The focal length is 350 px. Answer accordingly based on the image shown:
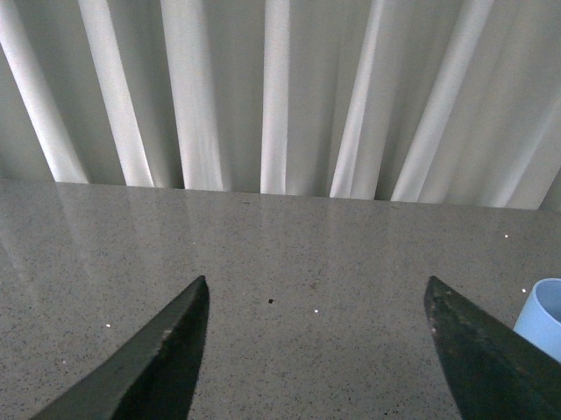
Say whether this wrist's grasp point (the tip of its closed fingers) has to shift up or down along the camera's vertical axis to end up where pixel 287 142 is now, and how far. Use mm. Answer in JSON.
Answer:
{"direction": "up", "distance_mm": 147}

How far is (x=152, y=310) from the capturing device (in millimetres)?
428

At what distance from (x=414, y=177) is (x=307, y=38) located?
308mm

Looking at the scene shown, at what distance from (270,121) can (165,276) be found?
0.300m

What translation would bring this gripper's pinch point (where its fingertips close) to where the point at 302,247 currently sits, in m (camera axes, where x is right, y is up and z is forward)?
(0.026, -0.029, 0.444)

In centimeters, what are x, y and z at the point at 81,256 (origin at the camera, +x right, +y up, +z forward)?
(-29.0, -6.1, 50.8)

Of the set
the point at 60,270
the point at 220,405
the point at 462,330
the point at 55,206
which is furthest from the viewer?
the point at 55,206

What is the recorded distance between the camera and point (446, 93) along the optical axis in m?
0.540

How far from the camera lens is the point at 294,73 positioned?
21.36 inches

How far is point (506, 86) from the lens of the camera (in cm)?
55.7

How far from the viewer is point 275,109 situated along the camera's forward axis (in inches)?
22.53

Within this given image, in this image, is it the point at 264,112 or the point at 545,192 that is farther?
the point at 545,192

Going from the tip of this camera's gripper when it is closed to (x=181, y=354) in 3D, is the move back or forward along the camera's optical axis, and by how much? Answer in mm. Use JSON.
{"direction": "back", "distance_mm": 23}

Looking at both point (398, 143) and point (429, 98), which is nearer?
point (429, 98)

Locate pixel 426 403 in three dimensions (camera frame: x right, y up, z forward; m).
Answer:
(0.144, -0.186, 0.340)

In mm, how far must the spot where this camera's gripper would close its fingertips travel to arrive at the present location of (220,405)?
290

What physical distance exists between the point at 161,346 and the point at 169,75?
58.6cm

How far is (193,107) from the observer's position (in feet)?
1.925

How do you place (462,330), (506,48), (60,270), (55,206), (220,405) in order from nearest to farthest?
(462,330) < (220,405) < (60,270) < (506,48) < (55,206)

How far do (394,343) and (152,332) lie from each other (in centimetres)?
38.2

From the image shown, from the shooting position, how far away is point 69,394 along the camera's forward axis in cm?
5.9

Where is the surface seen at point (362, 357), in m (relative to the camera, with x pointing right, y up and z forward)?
(0.090, -0.156, 0.382)

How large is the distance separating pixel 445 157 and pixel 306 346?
0.432 m

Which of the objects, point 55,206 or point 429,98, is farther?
point 55,206

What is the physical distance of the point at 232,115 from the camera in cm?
62.3

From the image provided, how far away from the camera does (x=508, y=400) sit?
6.9cm

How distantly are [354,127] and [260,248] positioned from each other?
256 millimetres
